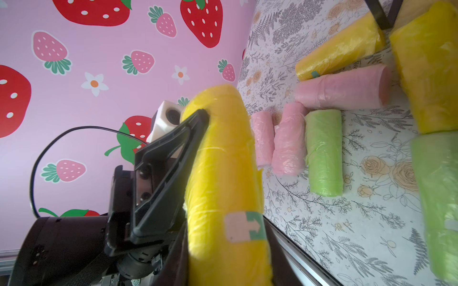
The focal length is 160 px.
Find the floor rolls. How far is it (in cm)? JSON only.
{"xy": [322, 154], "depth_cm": 26.9}
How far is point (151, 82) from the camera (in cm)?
54.3
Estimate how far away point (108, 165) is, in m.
0.523
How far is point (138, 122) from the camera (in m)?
0.545
